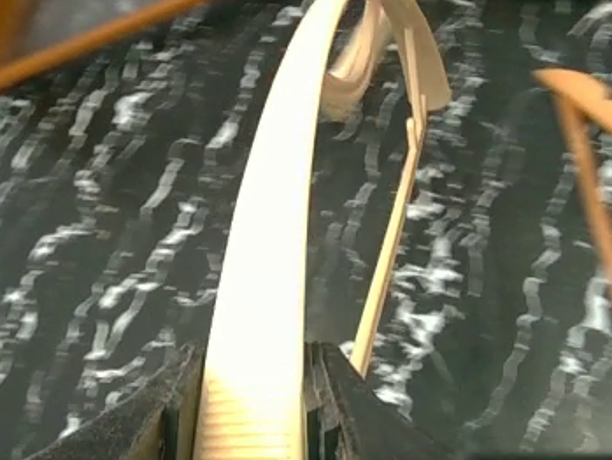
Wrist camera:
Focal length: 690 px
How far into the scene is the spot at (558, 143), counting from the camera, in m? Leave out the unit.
0.449

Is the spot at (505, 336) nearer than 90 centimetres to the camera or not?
Yes.

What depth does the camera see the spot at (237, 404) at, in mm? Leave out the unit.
115

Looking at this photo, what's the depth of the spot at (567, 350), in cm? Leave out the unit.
38.7

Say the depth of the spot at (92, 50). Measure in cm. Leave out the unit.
69.9

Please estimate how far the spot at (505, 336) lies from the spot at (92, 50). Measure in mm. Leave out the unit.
505

